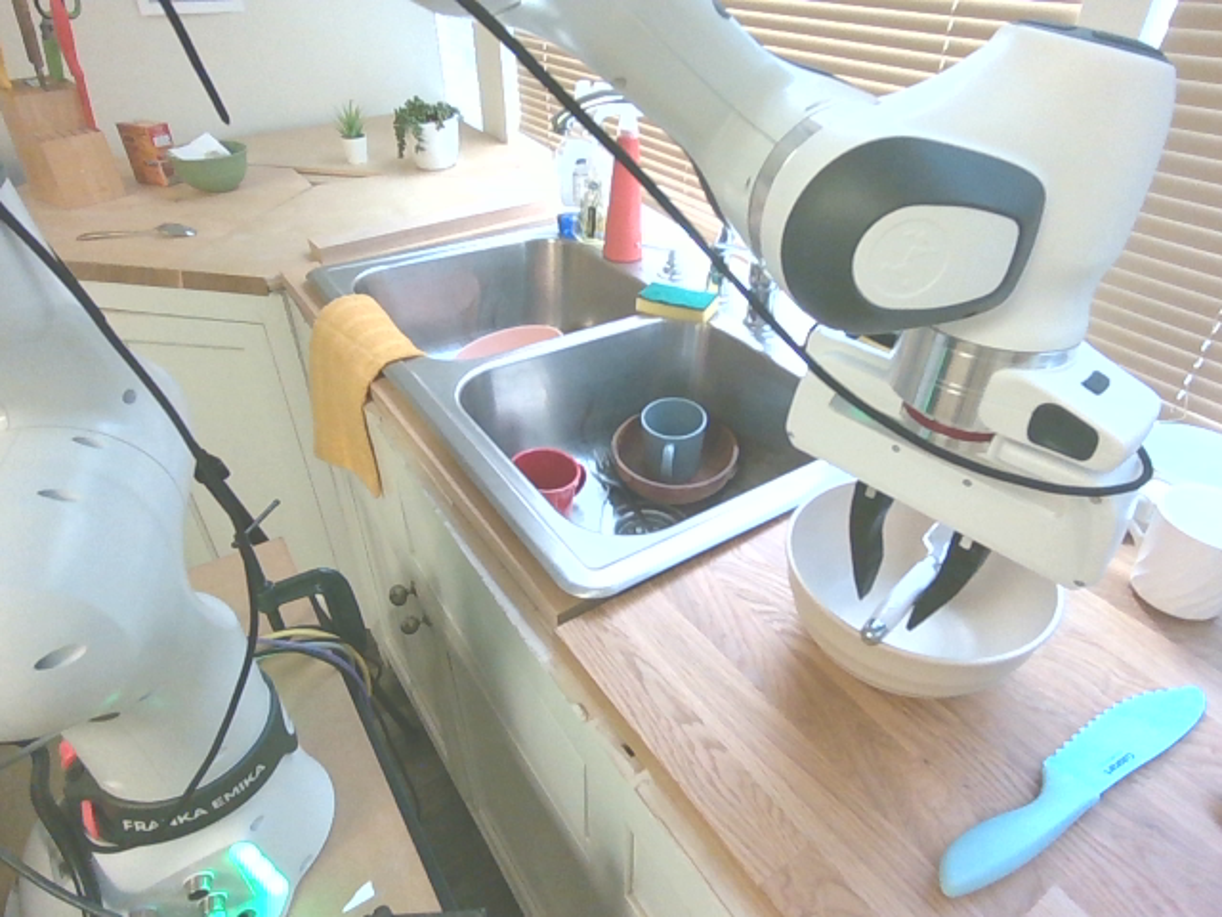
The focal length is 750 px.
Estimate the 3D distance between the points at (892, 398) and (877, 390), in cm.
1.0
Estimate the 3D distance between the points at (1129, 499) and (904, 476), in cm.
11.6
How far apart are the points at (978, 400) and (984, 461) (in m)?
0.05
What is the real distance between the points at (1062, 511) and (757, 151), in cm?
24.1
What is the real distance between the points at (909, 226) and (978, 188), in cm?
2.8
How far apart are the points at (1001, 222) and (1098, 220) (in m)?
0.06
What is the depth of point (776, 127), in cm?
35.2
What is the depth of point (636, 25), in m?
0.35
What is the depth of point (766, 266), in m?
0.36
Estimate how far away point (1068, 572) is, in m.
0.40
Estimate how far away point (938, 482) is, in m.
0.44
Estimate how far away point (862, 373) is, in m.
0.45
